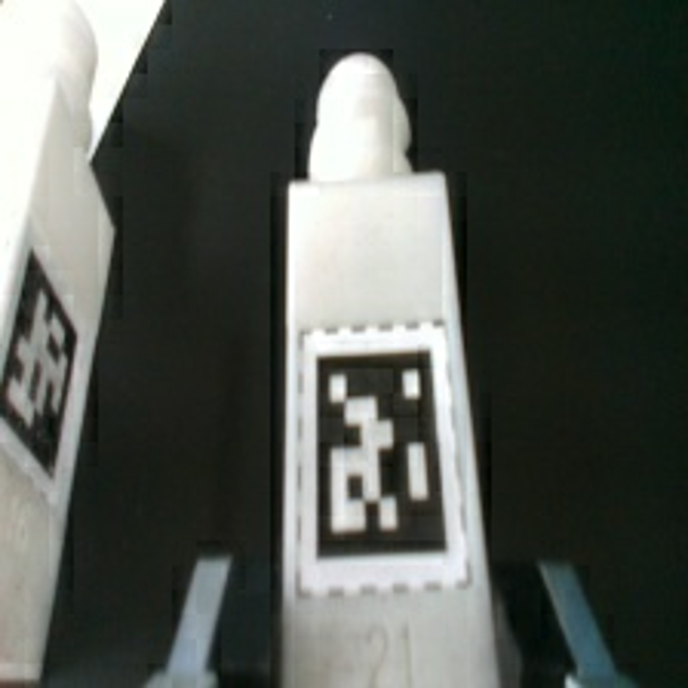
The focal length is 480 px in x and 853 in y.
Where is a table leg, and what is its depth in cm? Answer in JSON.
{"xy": [376, 308], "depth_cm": 8.5}
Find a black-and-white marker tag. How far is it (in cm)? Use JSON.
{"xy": [376, 456], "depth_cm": 7.7}
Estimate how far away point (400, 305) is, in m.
0.085
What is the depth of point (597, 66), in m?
0.145
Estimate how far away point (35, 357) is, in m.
0.089
